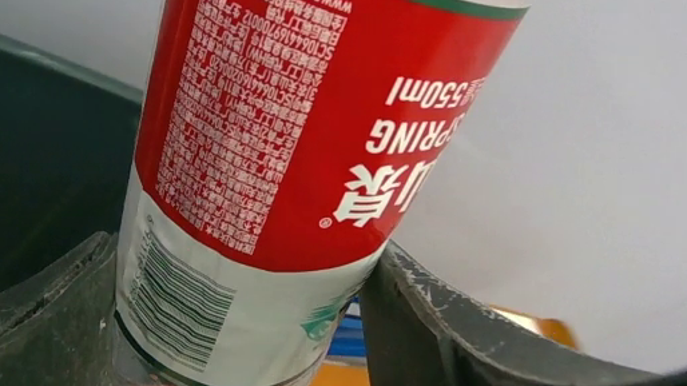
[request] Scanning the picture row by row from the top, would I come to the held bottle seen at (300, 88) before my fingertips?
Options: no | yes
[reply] yes
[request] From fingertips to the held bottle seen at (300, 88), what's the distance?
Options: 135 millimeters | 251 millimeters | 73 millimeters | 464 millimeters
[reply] 73 millimeters
